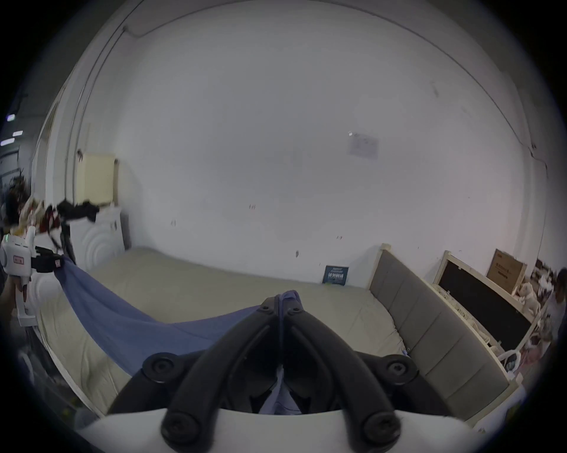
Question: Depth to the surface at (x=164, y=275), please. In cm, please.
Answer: 89.2 centimeters.

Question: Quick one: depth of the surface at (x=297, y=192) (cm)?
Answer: 103.5 centimeters, roughly.

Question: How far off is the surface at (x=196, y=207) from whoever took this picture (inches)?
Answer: It's roughly 43.0 inches from the lens.

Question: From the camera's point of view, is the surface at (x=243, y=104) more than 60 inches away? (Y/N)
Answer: N

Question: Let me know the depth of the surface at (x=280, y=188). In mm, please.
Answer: Roughly 1035 millimeters from the viewpoint.

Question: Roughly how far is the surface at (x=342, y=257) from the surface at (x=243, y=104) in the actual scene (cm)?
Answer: About 125.9 centimeters.

